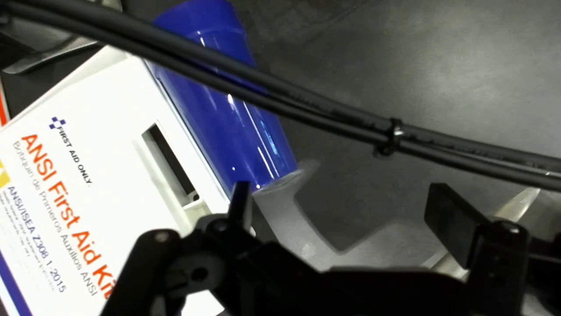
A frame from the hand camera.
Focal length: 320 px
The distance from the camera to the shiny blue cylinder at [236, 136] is 0.245 m.
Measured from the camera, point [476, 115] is 0.287 m away.
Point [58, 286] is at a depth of 0.252 m.
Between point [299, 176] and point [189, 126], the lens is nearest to point [189, 126].
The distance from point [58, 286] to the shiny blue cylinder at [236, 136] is 0.183 m.
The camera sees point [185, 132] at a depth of 0.276 m.
